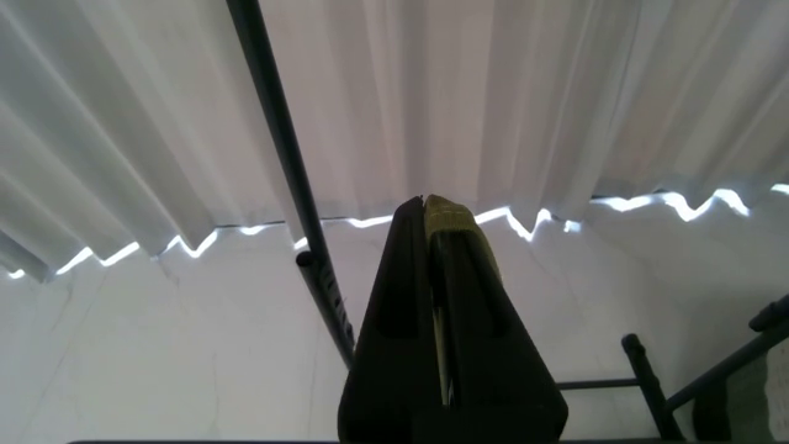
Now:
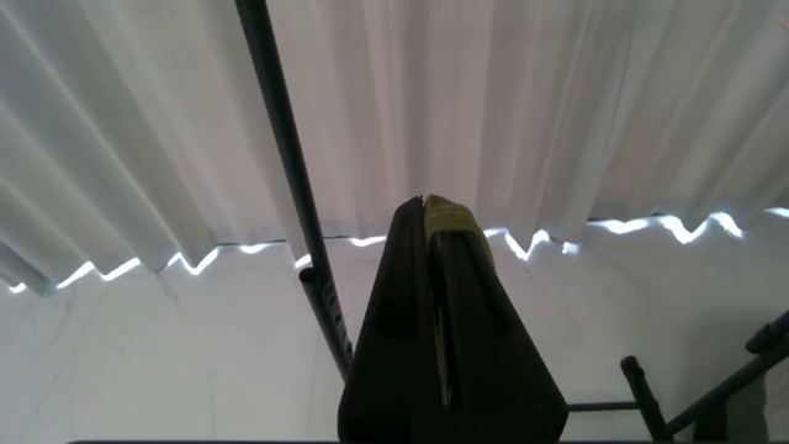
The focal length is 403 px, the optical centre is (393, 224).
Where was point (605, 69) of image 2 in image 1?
[611, 42]
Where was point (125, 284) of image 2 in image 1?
[124, 268]
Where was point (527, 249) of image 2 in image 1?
[530, 230]
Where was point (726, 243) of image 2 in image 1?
[731, 220]
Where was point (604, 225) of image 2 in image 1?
[607, 202]
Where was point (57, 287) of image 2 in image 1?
[56, 274]
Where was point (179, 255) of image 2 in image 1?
[178, 239]
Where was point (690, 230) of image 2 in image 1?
[694, 207]
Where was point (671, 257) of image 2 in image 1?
[674, 235]
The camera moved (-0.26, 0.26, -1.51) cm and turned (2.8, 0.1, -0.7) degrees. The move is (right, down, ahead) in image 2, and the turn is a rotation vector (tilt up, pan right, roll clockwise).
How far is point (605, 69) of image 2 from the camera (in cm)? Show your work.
Same point in image 1: (611, 42)
Lens distortion: small
Without the rotation = (611, 42) rotated by (-2.8, -0.1, 0.7) degrees = (608, 68)
Disparity in x = 608 - 605 = 3 px, too small to triangulate
Depth by eye ≈ 99.4 cm
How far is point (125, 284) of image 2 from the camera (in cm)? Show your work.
Same point in image 1: (124, 268)
Lens distortion: small
Without the rotation = (124, 268) rotated by (-2.8, -0.1, 0.7) degrees = (121, 285)
Disparity in x = 121 - 125 = -4 px, too small to triangulate
Depth by eye ≈ 141.5 cm
